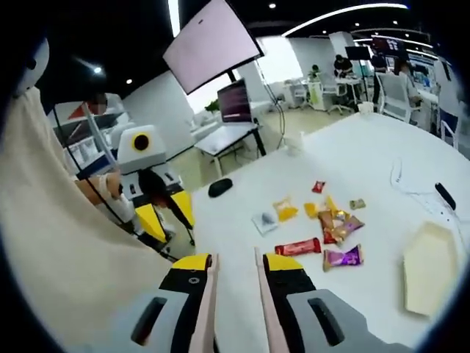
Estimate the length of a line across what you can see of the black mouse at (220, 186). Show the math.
Physical span ≈ 9.8 cm
Opposite edges: (207, 193), (231, 181)
Apparent span = √((231 − 207)² + (193 − 181)²) = 27 px
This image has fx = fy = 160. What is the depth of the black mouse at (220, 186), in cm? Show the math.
Distance from the camera = focal length × physical span / apparent span = 160 × 9.8 / 27 = 58.1 cm
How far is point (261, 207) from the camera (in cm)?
43.3
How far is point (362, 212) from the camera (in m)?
0.28
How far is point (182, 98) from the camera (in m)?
3.73
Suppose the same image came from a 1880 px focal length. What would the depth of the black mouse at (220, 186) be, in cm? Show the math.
Distance from the camera = focal length × physical span / apparent span = 1880 × 9.8 / 27 = 682.4 cm
